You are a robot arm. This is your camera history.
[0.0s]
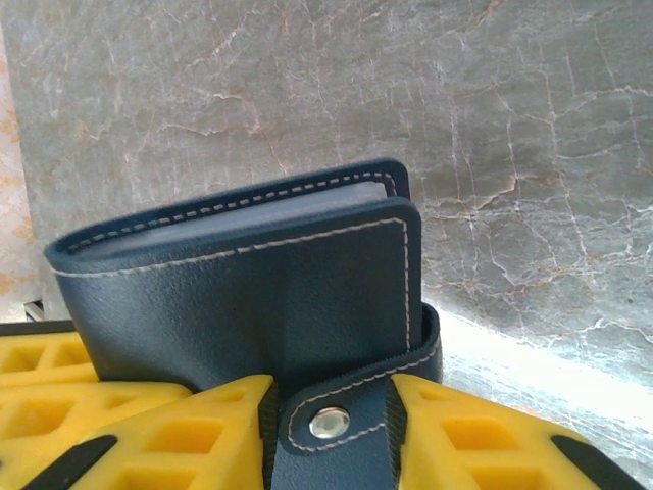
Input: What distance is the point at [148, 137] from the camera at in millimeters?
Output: 293
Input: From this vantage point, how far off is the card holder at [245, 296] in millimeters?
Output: 81
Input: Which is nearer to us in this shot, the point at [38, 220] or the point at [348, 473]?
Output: point at [348, 473]
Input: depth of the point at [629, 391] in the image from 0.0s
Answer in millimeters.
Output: 140
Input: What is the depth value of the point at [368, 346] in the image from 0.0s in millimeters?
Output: 92
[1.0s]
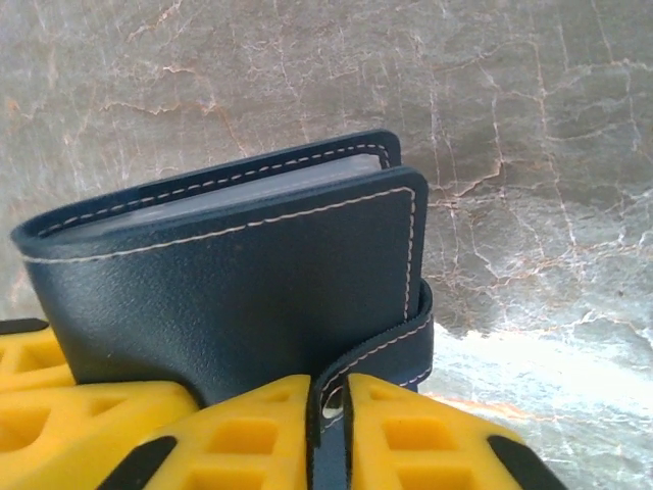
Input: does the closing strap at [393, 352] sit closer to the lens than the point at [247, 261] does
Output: No
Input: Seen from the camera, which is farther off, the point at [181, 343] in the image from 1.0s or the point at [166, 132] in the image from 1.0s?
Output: point at [166, 132] in the image from 1.0s
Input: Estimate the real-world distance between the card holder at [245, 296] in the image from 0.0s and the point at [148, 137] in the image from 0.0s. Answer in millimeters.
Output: 258
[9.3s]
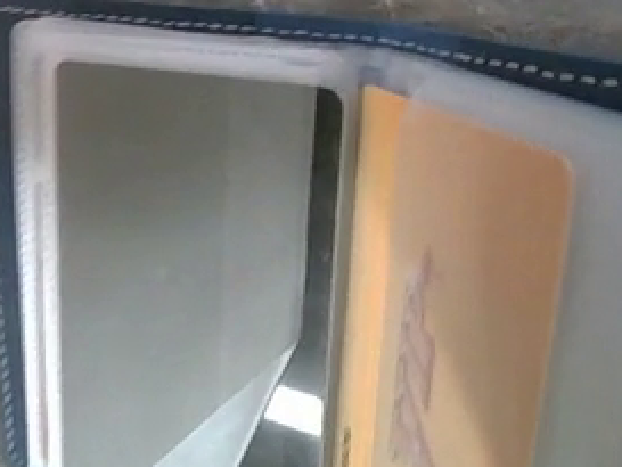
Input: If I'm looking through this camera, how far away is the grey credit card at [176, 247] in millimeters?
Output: 158
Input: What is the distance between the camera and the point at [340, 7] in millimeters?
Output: 141
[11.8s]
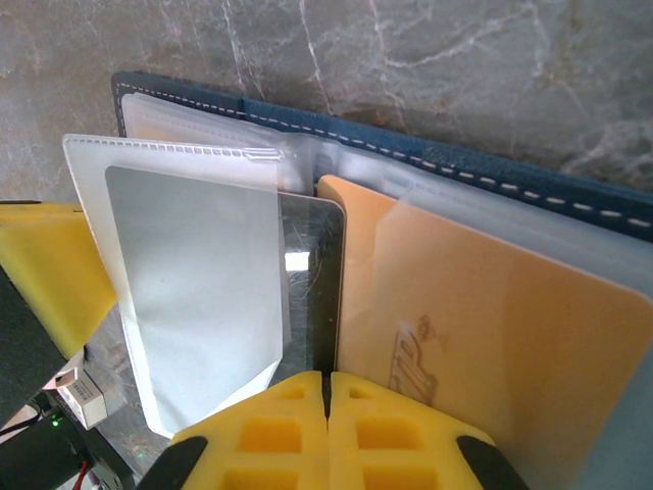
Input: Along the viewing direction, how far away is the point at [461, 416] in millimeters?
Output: 69
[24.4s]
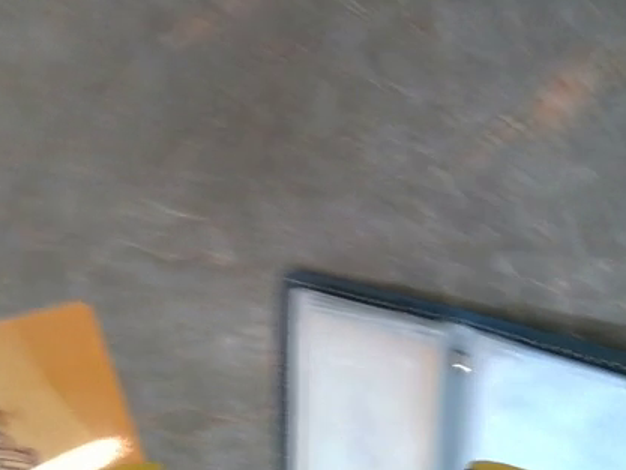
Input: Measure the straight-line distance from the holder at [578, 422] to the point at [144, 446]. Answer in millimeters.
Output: 258
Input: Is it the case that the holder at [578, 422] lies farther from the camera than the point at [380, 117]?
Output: No
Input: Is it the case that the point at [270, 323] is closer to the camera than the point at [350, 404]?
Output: No
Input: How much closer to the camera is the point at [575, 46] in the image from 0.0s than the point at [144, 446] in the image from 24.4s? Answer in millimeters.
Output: 201
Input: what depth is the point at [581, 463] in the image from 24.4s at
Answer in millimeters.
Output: 146
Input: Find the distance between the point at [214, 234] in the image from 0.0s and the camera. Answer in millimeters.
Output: 76
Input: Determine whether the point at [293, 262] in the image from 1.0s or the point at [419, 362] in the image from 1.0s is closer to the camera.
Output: point at [293, 262] in the image from 1.0s
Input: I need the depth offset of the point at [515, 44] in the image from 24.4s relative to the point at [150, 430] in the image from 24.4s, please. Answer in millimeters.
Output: -162
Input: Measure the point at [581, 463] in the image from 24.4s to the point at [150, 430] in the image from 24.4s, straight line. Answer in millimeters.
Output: 245
